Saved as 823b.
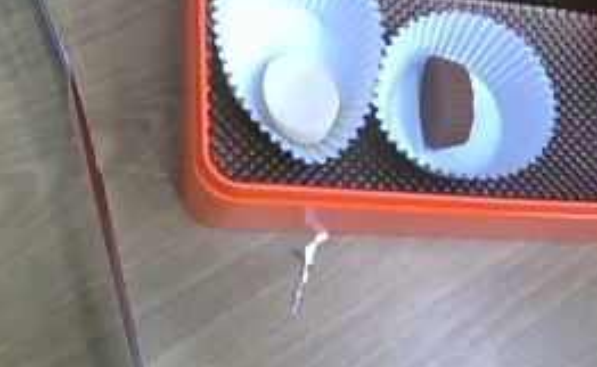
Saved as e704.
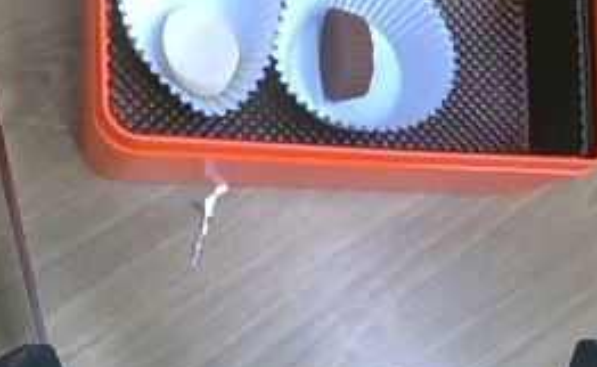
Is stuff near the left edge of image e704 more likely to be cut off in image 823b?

No.

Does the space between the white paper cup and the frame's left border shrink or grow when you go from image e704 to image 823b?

Grow.

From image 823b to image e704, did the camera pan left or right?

Right.

